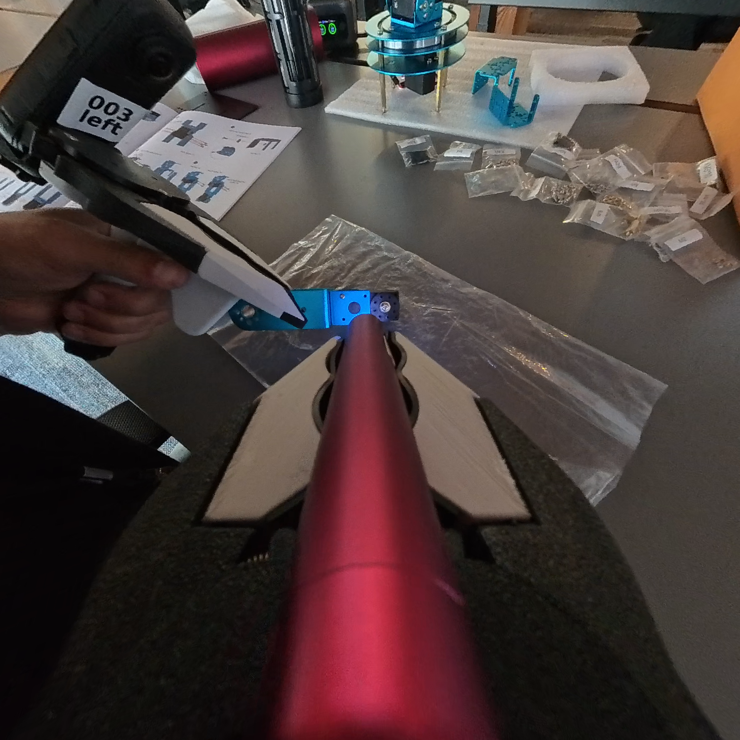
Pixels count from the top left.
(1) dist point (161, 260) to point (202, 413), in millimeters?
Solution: approx 108 millimeters
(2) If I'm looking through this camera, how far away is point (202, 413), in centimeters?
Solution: The depth is 22.7 centimeters.
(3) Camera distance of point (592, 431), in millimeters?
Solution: About 194 millimeters from the camera.
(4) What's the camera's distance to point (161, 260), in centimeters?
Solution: I'd estimate 17.1 centimeters.
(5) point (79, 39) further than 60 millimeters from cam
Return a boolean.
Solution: true
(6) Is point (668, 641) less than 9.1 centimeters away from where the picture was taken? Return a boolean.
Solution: false
